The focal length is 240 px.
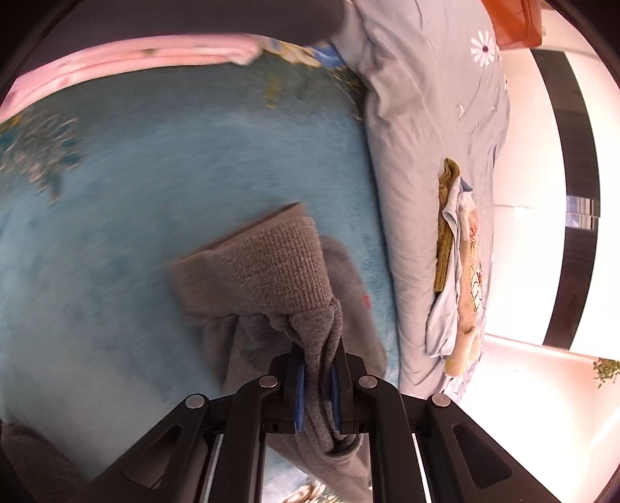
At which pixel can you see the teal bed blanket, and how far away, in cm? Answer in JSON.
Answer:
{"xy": [155, 194], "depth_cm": 15.6}

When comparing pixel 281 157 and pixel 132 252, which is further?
pixel 281 157

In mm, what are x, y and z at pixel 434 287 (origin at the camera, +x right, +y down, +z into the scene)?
(225, 27, 399)

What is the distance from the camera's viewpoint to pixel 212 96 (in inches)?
6.59

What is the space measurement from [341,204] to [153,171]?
22.1cm

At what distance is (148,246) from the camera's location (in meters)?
0.159

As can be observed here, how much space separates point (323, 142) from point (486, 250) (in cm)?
99.4

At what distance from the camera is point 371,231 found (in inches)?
13.40

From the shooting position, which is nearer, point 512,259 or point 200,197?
point 200,197

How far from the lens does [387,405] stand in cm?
6.3

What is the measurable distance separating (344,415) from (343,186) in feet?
0.911

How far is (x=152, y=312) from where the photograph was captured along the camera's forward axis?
16.6 cm

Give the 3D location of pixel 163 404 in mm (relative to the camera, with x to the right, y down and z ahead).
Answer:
(-142, 125, 169)

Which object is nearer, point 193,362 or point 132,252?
point 132,252

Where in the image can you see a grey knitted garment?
(264, 271)

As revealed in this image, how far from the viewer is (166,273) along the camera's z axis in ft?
0.564

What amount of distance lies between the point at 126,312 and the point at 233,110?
0.681 ft

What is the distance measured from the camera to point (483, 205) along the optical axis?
2.563 feet

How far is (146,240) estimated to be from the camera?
157 millimetres
